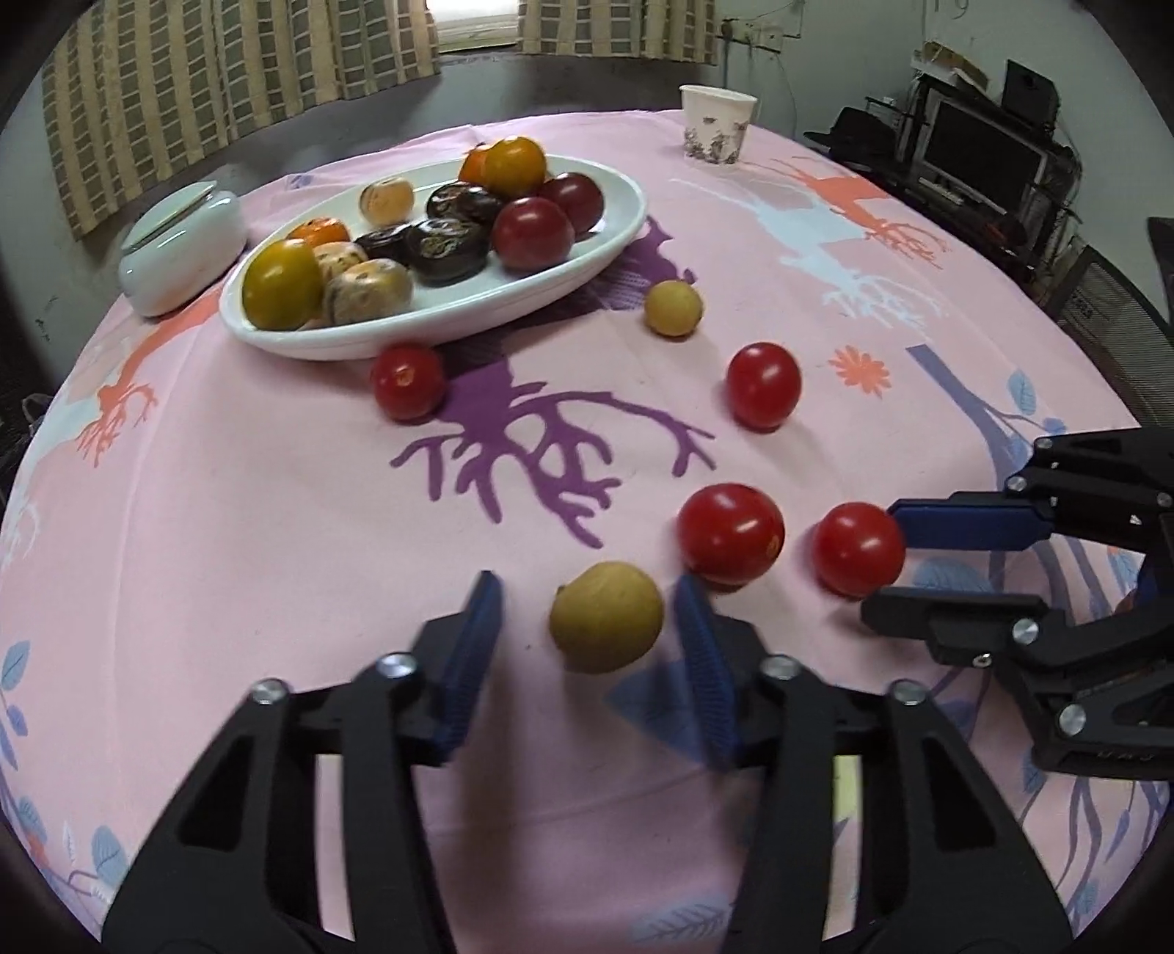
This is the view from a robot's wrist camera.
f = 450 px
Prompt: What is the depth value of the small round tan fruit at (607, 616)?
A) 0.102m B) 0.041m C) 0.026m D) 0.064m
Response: A)

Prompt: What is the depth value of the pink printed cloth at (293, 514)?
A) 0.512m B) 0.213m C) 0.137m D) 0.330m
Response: C)

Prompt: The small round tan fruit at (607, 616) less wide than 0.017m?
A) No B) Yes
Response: A)

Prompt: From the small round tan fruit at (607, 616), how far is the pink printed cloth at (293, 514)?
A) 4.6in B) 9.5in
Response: A)

